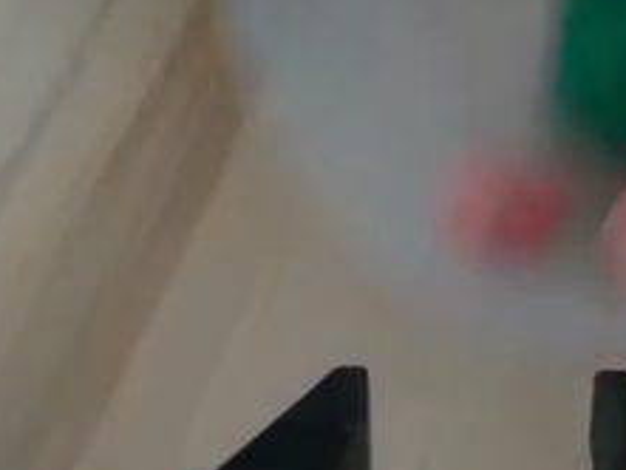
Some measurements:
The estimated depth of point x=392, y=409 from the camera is 19.4 centimetres.
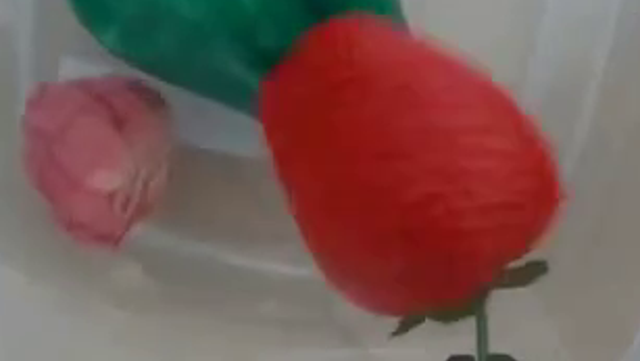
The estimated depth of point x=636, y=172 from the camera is 16.8 centimetres.
